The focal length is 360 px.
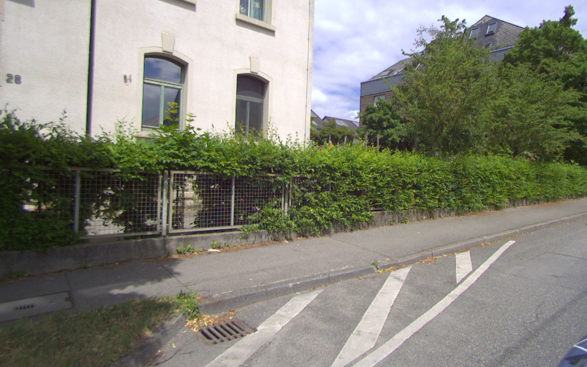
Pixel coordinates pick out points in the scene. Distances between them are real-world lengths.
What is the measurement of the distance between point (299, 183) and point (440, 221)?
3943 millimetres

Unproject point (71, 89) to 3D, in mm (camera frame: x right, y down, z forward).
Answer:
(-4966, -2036, 7985)

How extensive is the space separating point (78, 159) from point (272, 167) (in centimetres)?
314

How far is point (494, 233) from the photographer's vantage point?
7846 millimetres

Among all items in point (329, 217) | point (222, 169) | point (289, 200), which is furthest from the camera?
point (329, 217)

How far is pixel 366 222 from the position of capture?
8.25 metres

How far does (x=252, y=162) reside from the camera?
6.40m

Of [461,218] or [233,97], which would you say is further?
[233,97]

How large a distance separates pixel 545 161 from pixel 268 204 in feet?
53.2

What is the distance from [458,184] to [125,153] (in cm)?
925

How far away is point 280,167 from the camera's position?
7.10m

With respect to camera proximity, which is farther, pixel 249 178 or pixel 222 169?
pixel 249 178

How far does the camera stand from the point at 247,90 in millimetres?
11407

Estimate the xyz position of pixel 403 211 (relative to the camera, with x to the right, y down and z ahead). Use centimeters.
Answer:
(281, 67, 906)

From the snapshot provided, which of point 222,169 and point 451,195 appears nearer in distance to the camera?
point 222,169

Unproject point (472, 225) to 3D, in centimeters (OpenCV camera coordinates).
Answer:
(439, 98, 871)

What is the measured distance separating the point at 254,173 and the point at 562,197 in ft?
54.3

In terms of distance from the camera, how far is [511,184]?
13.0 meters

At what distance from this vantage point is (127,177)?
17.0 ft

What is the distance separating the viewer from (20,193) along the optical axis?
4467 millimetres

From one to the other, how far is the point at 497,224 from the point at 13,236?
950 centimetres

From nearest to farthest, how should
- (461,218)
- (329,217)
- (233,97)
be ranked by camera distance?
1. (329,217)
2. (461,218)
3. (233,97)

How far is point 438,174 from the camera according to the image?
9983 mm
